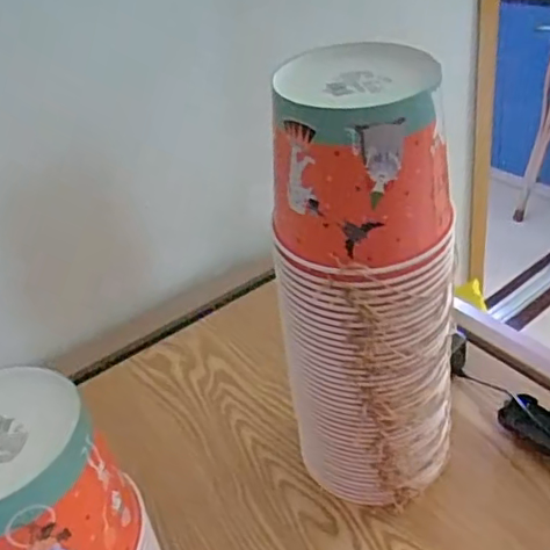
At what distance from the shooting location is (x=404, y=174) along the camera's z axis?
0.476 meters

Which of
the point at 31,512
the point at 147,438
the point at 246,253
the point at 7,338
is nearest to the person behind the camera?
the point at 31,512

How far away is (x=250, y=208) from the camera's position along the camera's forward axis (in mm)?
937

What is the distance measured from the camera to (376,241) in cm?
49.8

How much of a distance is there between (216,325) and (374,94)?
53.0cm

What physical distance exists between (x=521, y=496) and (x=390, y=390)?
0.725 ft

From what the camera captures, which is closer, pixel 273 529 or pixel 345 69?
pixel 345 69

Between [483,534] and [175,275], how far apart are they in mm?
523

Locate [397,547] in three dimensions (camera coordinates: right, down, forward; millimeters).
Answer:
(121, 267, 654)

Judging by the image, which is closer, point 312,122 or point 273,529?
point 312,122

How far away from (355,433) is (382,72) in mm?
334

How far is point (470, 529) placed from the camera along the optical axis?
0.660m

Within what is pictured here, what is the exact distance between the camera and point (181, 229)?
91.9 cm

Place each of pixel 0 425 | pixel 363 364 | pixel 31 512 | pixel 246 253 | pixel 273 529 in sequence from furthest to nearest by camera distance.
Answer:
pixel 246 253 > pixel 273 529 > pixel 363 364 > pixel 0 425 > pixel 31 512

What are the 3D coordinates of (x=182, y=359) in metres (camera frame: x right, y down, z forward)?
(-0.126, 0.114, 0.901)

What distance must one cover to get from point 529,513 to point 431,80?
454 mm

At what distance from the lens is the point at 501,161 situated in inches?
96.39

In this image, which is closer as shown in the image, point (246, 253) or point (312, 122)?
point (312, 122)

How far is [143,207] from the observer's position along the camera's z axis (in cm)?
87.1

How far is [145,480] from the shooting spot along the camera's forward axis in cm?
75.3

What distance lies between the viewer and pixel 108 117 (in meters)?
0.790

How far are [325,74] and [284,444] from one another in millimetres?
435

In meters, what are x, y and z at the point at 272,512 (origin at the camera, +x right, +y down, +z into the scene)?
(-0.003, 0.251, 0.705)
